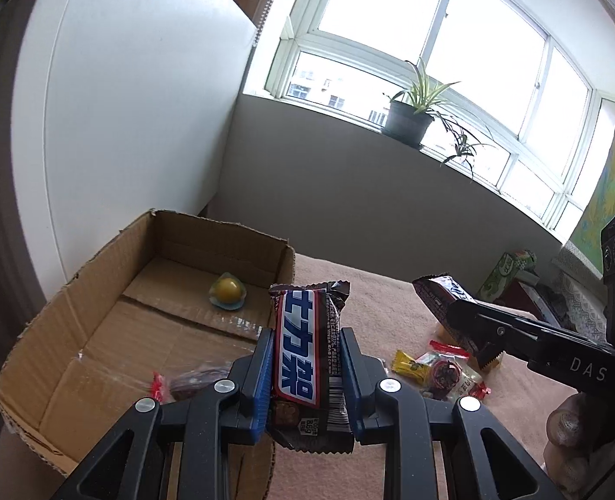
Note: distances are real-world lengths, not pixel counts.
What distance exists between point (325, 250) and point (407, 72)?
3.809 ft

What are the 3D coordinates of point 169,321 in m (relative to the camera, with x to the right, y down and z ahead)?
(-0.127, 0.064, 0.216)

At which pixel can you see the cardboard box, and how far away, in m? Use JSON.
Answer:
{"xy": [109, 308], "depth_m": 0.195}

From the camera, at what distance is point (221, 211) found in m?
0.818

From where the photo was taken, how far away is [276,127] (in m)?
0.690

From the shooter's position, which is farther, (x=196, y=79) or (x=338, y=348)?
(x=196, y=79)

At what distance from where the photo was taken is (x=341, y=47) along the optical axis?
3.674 ft

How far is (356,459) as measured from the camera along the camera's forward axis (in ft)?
0.517

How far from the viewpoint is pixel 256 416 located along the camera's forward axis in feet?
0.224

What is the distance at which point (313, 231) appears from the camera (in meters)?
0.854

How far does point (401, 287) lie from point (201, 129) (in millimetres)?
485

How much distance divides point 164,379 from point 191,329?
0.198ft

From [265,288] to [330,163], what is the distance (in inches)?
21.62

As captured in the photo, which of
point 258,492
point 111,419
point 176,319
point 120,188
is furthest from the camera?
point 120,188

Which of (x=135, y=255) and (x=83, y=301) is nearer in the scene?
(x=83, y=301)

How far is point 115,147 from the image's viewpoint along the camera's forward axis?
0.229 m

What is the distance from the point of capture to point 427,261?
0.916 m

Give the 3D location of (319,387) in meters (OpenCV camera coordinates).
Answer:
(0.005, 0.052, 0.093)
